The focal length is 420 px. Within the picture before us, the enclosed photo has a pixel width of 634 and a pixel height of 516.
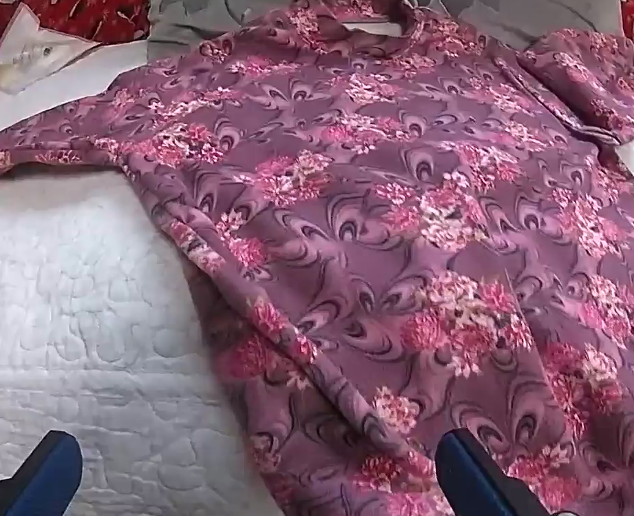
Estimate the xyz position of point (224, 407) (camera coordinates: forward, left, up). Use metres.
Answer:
(0.214, 0.049, -0.080)

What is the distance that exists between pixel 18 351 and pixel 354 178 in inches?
10.38

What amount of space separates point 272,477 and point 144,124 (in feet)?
1.075

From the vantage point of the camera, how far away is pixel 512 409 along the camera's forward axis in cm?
19.3

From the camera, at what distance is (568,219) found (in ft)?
0.906

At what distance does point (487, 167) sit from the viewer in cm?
30.7

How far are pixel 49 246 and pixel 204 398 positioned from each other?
187mm

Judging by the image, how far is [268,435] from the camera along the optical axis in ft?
0.641

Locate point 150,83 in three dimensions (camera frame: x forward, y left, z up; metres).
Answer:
(0.416, 0.175, 0.198)

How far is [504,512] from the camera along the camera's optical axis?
0.228 feet

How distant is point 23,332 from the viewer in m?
0.240

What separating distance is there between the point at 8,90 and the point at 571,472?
0.841 m

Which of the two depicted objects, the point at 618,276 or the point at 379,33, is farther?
the point at 379,33

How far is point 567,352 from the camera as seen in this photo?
0.209 meters

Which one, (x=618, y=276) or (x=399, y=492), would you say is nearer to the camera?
(x=399, y=492)

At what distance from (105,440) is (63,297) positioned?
110mm

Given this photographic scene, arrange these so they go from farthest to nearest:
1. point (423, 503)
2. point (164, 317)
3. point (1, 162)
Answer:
point (1, 162) → point (164, 317) → point (423, 503)

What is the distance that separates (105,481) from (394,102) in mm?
365

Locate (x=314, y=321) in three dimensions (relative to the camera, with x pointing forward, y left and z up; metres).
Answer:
(0.228, 0.001, -0.034)

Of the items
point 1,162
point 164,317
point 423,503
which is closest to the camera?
point 423,503

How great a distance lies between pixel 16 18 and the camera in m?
0.512

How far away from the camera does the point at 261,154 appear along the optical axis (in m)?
0.322

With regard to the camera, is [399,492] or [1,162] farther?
[1,162]
